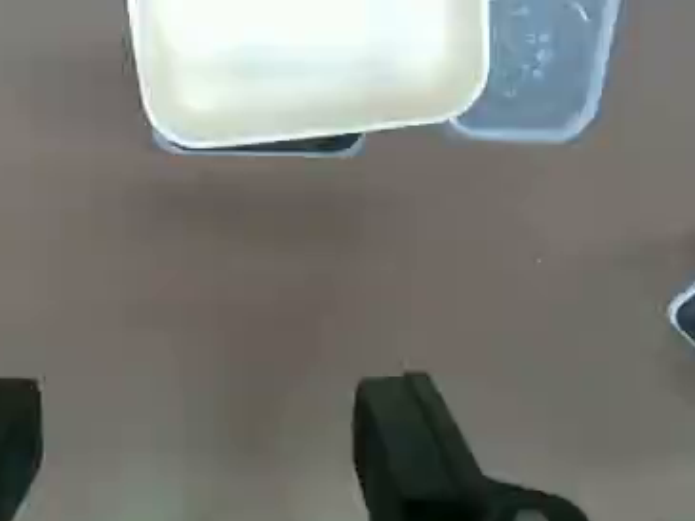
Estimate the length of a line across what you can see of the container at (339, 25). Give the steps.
Actual size: about 19.8 cm
Opposite edges: (133, 52), (486, 9)
Size in the image = sqrt((486 - 133)^2 + (52 - 9)^2) = 356 px
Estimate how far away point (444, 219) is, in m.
0.544
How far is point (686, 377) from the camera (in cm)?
58.3
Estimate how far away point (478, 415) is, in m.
0.595
